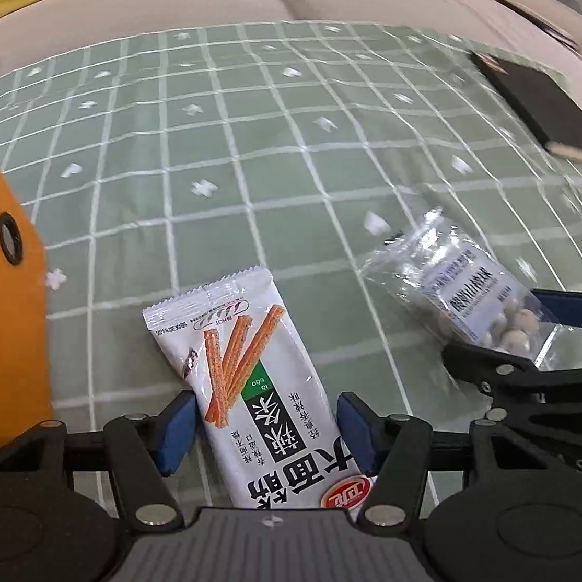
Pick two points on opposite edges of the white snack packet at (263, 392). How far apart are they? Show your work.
True size ≈ 4.6 cm
Opposite edges: (204, 420), (315, 369)
Size in pixels = √((315 - 204)² + (420 - 369)²) = 122 px
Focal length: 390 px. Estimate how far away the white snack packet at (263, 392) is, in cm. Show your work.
Distance = focal length × true size / size in pixels = 390 × 4.6 / 122 = 14.7 cm
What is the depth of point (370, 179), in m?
0.24
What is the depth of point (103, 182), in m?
0.24
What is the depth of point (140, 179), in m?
0.24
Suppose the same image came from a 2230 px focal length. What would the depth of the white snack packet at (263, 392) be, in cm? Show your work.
Distance = focal length × true size / size in pixels = 2230 × 4.6 / 122 = 84.1 cm
